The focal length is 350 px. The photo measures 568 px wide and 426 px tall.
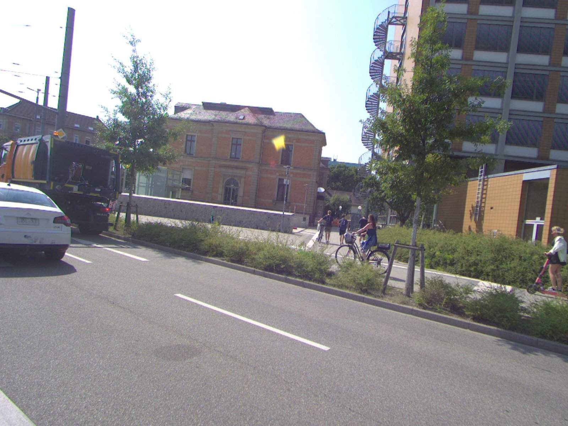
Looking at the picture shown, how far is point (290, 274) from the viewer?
29.1ft

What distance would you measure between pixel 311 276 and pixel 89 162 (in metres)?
9.44

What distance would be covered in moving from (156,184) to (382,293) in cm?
3176

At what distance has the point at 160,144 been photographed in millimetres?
14690

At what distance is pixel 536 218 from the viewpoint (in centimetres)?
1896

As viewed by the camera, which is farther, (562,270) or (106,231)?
(106,231)

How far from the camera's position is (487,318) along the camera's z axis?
6.38 meters

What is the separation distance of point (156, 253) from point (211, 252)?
5.42 feet

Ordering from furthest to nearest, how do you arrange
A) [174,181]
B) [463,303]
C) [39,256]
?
[174,181], [39,256], [463,303]

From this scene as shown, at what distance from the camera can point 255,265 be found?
9379mm

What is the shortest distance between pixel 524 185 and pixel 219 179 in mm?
32086

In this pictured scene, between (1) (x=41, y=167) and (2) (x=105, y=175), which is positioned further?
(2) (x=105, y=175)

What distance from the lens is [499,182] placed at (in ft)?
70.1

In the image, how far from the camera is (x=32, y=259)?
7.46 m

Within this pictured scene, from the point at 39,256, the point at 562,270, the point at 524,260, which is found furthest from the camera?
the point at 524,260

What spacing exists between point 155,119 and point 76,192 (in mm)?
4346

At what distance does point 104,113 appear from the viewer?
46.8 feet

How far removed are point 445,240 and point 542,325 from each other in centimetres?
784

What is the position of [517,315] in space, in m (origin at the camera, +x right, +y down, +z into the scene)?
(4.02, 1.70, 5.86)

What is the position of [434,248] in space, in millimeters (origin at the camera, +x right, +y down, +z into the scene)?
(5825, 1332, 13313)

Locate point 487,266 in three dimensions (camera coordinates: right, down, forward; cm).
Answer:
(678, 170, 1136)

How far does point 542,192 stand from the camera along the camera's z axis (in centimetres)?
1898

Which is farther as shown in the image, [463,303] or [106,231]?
[106,231]
